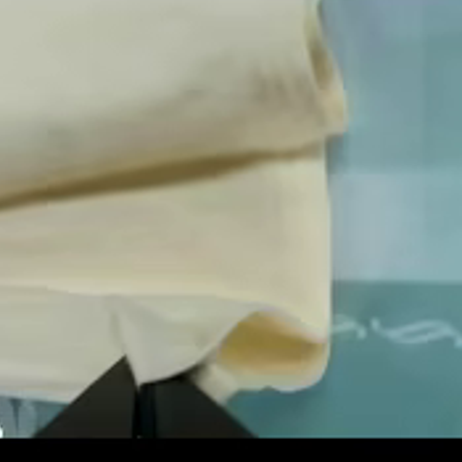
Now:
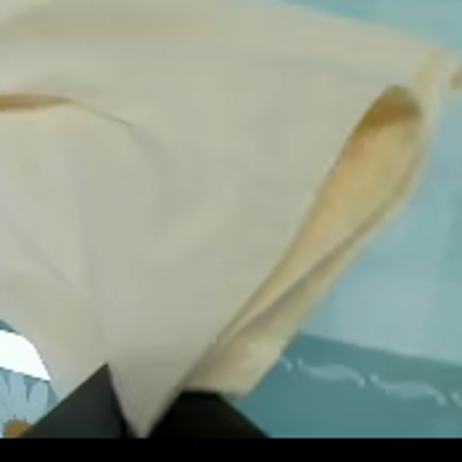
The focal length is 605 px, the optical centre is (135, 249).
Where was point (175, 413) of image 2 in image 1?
on the gripper
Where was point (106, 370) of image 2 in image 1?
on the gripper
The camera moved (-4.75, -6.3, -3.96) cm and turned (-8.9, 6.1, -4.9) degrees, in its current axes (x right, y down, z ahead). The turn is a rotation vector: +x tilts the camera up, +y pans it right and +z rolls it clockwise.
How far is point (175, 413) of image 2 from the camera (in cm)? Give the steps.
Match in image 1: it moves with the camera, so can't triangulate
Depth ≈ 14.9 cm
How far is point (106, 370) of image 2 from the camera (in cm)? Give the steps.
Match in image 1: it moves with the camera, so can't triangulate
Depth ≈ 17.5 cm
